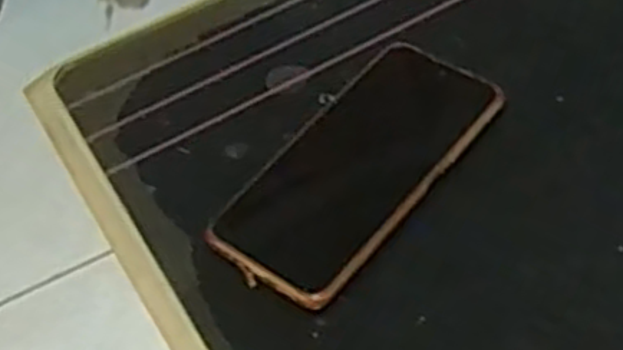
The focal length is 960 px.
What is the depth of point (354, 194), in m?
0.495
